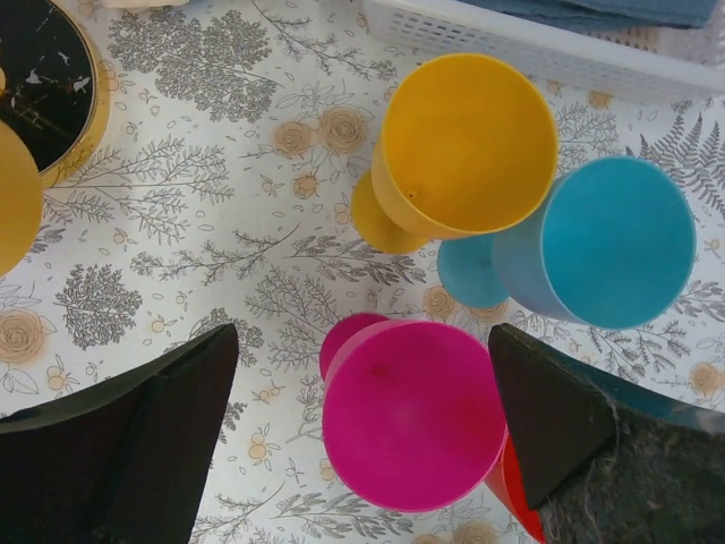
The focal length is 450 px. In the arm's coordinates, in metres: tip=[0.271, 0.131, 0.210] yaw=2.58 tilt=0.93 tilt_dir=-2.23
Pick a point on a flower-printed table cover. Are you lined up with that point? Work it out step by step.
Flower-printed table cover: pixel (205, 218)
Going straight down, the gripper lands at: (333, 313)
Error right in the picture ≈ -0.098 m
Error up in the picture ≈ 0.073 m
Picture right, in the arm's axes = (cos(yaw), sin(yaw)) = (cos(2.58), sin(2.58)) = (-0.846, 0.533)
Picture up, in the arm's axes = (-sin(yaw), cos(yaw)) = (-0.533, -0.846)
Move = error right * picture right + error up * picture up = -0.098 * (-0.846, 0.533) + 0.073 * (-0.533, -0.846) = (0.044, -0.114) m
Target = tip + move = (0.271, 0.131) + (0.044, -0.114) = (0.315, 0.017) m
Length of the move = sqrt(0.044^2 + (-0.114)^2) = 0.122 m
Lined up (within 0.02 m)? 0.122 >= 0.02, so no
